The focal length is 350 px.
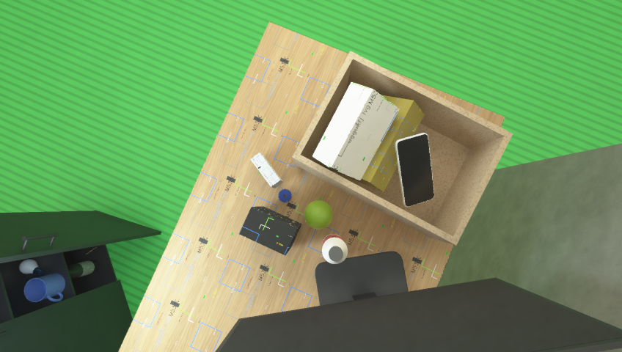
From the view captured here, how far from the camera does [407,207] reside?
0.885m

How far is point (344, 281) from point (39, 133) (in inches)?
67.15

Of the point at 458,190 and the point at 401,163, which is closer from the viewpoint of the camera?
the point at 401,163

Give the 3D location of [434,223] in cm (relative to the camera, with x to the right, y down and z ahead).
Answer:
(30.3, 11.6, 86.2)

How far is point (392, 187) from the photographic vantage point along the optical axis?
2.920 ft

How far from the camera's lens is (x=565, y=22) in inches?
66.37

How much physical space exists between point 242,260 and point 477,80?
4.646 feet

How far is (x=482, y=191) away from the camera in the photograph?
0.718 metres

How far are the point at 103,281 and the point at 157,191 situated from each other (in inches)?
18.84

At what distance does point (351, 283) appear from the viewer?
2.841 ft

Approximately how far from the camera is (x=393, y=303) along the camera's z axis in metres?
0.713

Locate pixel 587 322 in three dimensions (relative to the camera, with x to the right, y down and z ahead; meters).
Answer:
(0.386, 0.204, 0.490)

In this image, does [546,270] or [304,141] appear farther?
[546,270]

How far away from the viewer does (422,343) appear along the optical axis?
1.670 ft

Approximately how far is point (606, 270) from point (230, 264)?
0.819 meters

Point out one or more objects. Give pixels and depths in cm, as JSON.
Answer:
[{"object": "monitor", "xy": [419, 317], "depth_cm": 61.6}, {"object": "phone", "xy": [414, 169], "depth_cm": 76.8}, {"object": "box", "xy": [266, 170], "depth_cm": 83.6}]

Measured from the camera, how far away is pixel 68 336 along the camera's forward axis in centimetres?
124.2

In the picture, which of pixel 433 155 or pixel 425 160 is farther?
pixel 433 155
